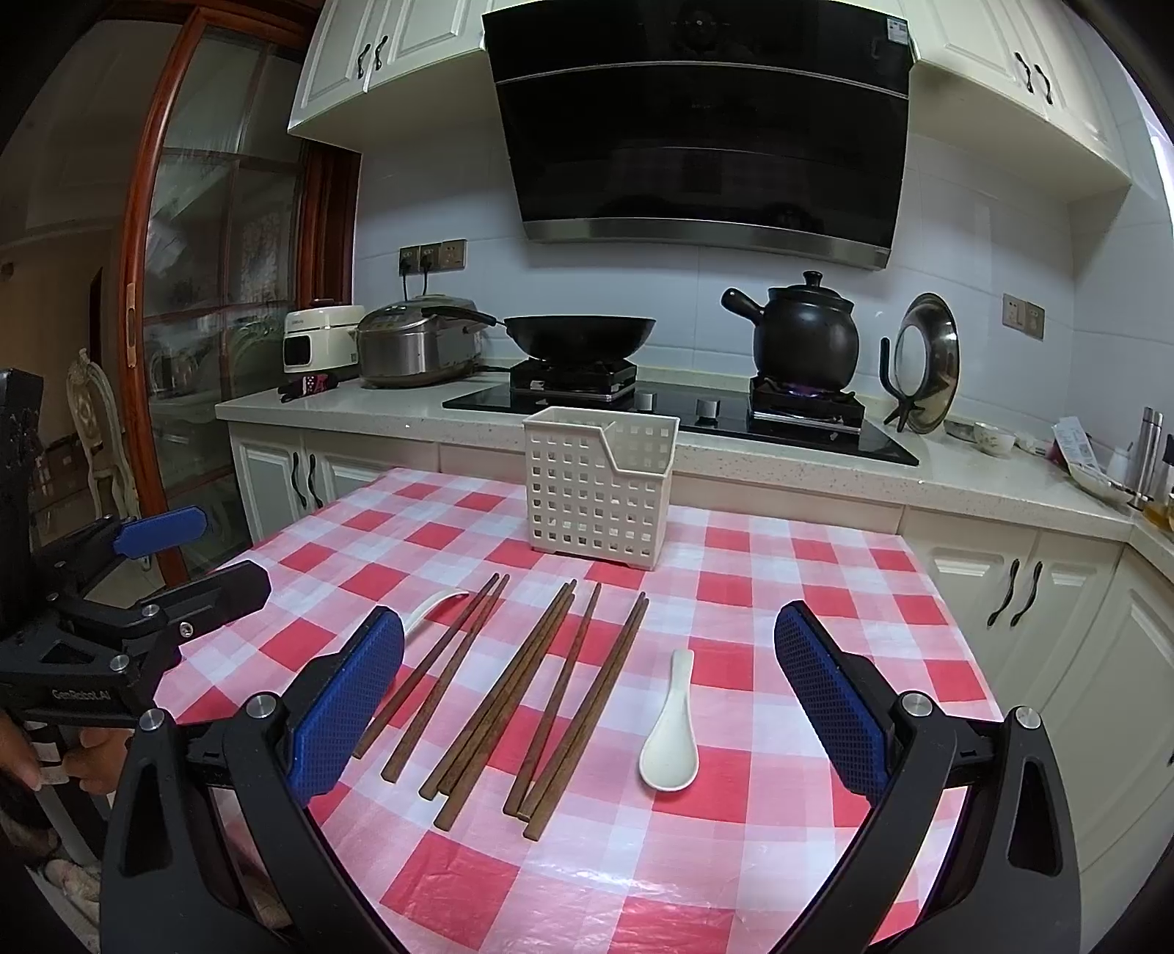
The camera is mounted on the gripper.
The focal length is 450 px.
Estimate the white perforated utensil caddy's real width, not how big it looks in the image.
Roughly 0.146 meters.

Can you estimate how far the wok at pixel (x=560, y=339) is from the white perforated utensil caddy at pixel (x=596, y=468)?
My estimate is 0.448 meters.

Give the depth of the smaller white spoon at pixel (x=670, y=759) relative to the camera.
I'd say 0.235 meters.

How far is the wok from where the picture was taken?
Estimated at 0.806 meters.

